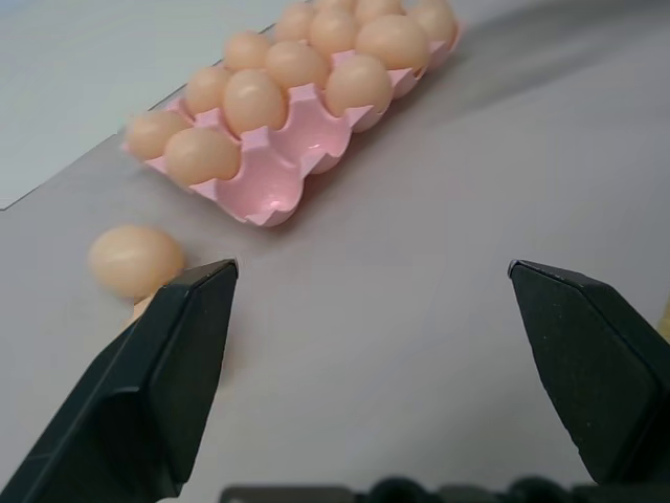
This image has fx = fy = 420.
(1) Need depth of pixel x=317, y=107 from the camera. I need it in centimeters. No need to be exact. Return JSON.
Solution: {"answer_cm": 26}
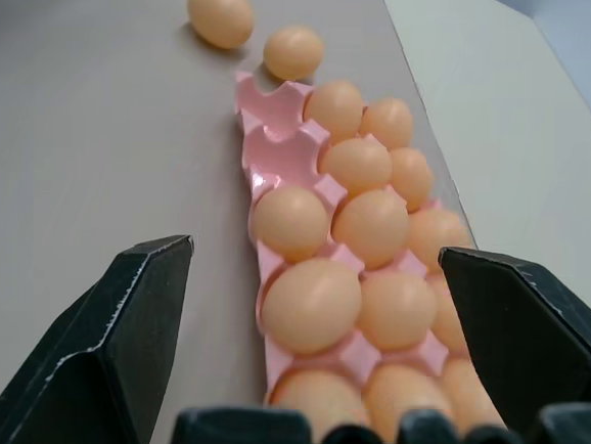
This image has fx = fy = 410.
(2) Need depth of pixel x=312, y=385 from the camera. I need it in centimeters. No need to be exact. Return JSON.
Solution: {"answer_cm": 17}
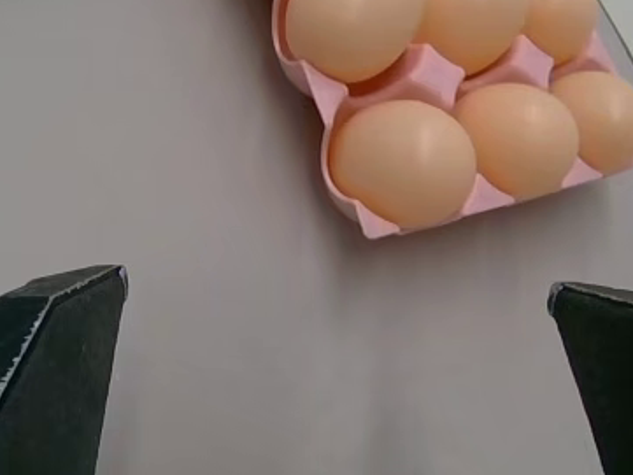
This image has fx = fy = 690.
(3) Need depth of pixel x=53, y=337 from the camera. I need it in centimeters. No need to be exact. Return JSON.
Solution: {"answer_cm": 7}
